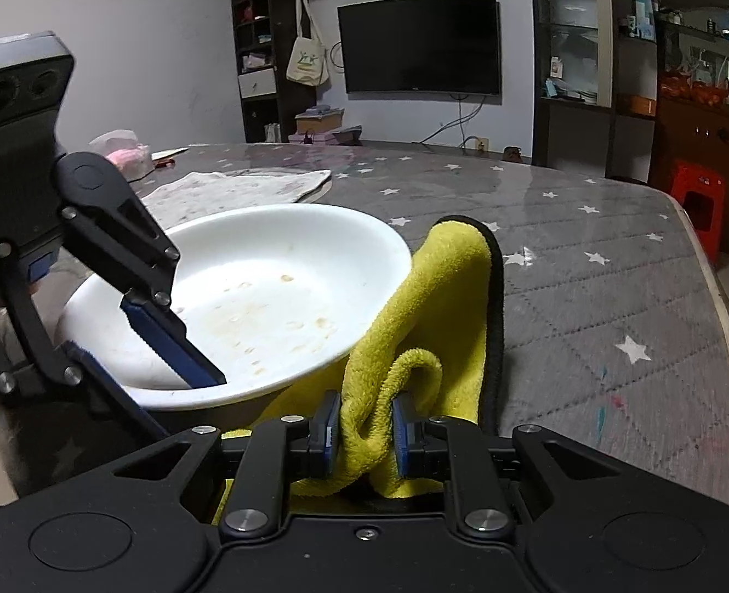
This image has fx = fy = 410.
Q1. Which is the more faraway one, the spot at pixel x=677, y=300 or the spot at pixel x=175, y=208?
A1. Probably the spot at pixel x=175, y=208.

Q2. Where in the image can you see a red stool? (Use "NOT_FOUND" if it's out of view.)
A2. x=696, y=205

Q3. Estimate the camera's range to the pale patterned cloth. (Use "NOT_FOUND" if it's out of view.)
A3. 0.56 m, roughly.

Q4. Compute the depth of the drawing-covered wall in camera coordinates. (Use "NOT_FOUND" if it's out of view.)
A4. NOT_FOUND

Q5. Tell me the distance from the camera to the spot at pixel x=706, y=268.
A5. The depth is 0.29 m.

